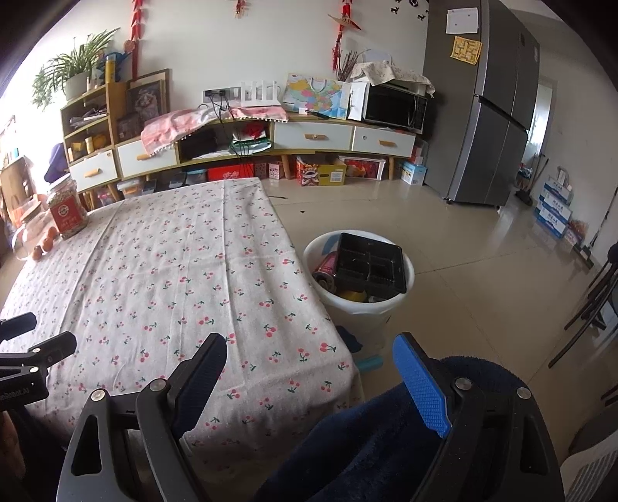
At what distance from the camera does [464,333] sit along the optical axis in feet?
2.126

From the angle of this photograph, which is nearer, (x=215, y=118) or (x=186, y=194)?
(x=186, y=194)

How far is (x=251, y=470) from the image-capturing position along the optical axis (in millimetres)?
184

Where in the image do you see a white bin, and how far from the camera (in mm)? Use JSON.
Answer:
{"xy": [359, 305], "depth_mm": 316}

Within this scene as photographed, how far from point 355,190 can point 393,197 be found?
24.0 centimetres

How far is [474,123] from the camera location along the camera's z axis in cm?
99.5

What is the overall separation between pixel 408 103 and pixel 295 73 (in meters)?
0.743

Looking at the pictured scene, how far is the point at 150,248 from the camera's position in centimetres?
35.7

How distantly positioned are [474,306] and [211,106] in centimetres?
163.9

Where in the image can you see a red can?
(326, 267)

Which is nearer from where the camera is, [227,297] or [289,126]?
[227,297]

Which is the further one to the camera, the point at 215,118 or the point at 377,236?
the point at 215,118

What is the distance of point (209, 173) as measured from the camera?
4.022 feet

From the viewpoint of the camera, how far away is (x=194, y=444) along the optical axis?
159 millimetres

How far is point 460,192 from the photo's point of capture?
1.329 metres

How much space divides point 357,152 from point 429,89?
2.269ft

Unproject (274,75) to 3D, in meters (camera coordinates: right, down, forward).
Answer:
(-0.227, -1.219, 1.094)

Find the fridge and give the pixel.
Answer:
(491,116)

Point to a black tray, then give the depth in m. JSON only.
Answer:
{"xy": [371, 267], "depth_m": 0.371}

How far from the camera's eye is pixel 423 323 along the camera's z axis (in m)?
0.676

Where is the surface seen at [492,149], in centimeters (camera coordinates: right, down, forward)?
(126.5, -85.1, 112.9)
